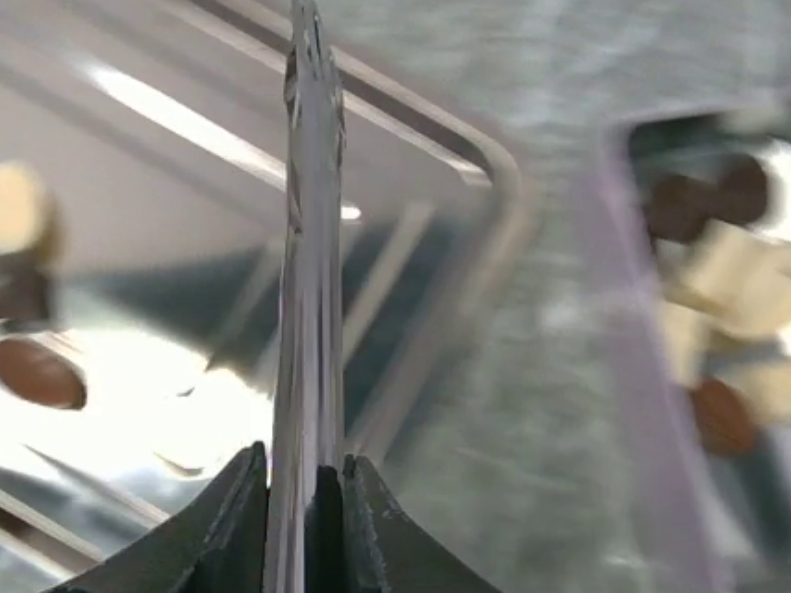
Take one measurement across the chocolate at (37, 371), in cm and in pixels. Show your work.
Actual size ≈ 2.0 cm
Opposite edges: (22, 397), (50, 351)
Size in the image = √((50 - 22)² + (397 - 351)²) = 54 px
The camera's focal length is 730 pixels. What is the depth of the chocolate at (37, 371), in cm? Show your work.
Depth = focal length × actual size / size in the image = 730 × 2.0 / 54 = 27.0 cm
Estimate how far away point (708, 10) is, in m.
0.340
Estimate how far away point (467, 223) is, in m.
0.316
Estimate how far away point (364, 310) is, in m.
0.308
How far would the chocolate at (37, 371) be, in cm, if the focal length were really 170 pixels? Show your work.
Depth = focal length × actual size / size in the image = 170 × 2.0 / 54 = 6.3 cm
